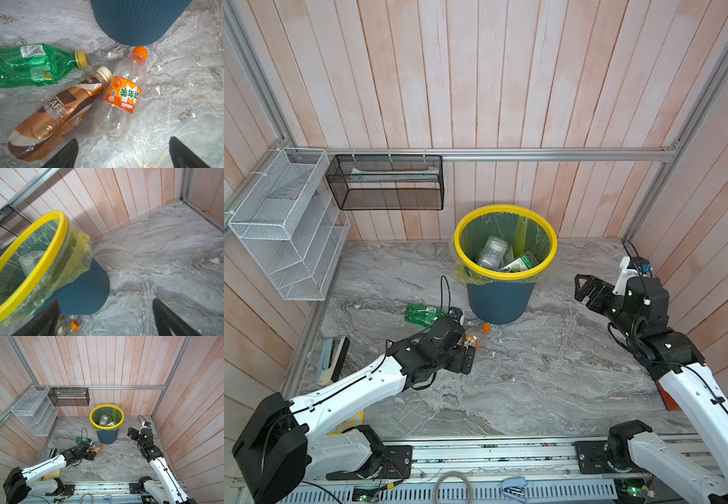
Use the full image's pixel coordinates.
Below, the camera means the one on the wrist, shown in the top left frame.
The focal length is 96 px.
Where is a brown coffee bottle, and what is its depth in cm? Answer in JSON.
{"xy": [51, 118], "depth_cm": 12.9}
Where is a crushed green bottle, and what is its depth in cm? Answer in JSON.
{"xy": [26, 65], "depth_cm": 15.8}
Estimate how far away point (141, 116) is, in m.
0.200
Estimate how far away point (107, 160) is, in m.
0.180
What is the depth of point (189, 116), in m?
0.211
